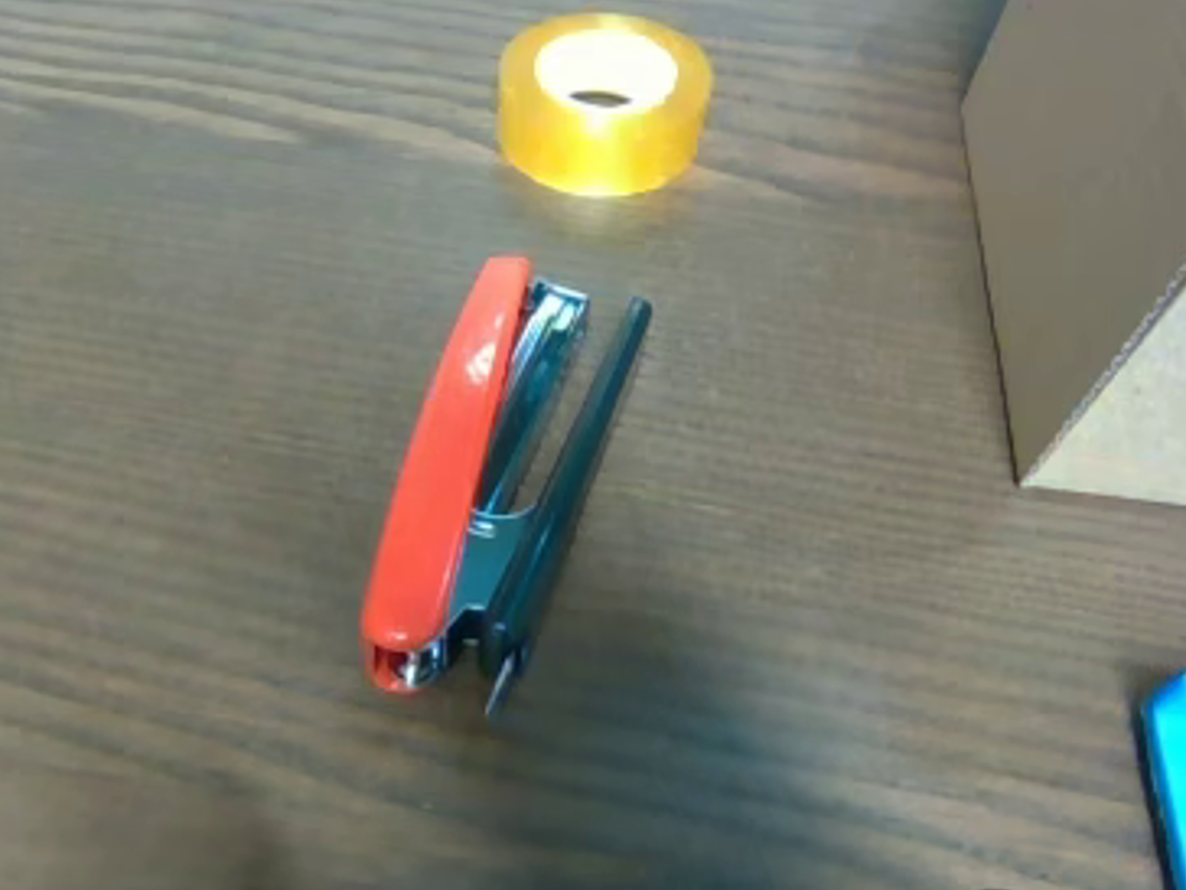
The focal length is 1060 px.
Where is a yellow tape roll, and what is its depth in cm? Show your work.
Pixel: (607, 76)
Edge pixels: (500, 104), (705, 104)
Apparent size = 705 - 500 = 205 px
Physical size: about 5.2 cm
Distance = focal length * physical size / apparent size = 1060 * 5.2 / 205 = 26.9 cm
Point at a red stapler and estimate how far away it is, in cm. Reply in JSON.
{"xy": [470, 549], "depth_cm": 19.8}
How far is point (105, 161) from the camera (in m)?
0.282
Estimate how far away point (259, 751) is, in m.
0.197
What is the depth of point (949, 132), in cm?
29.0
